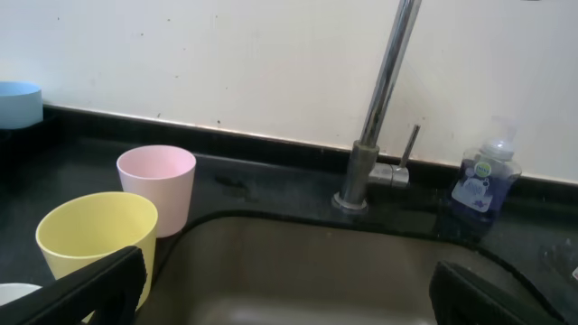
Prompt: How far from the tips of my gripper is the soap bottle located at (486, 176)? (Unit: millimeters)
Response: 443 millimetres

Prompt: Does the faucet located at (384, 99) appear on the left or right relative to the tool tip?
Response: right

Prompt: Along the gripper's pointing direction, would the pink cup located at (159, 184) lie beyond a 100 millimetres advance? True or false?
Response: true

Prompt: Determine the left-right offset of the pink cup located at (159, 184) from the fingertips. (Unit: millimeters)
Response: left by 126 millimetres

Prompt: Project the fingertip-to-faucet located at (384, 99) vector onto the approach axis: how long is it? (Unit: millimeters)
Response: 296 millimetres

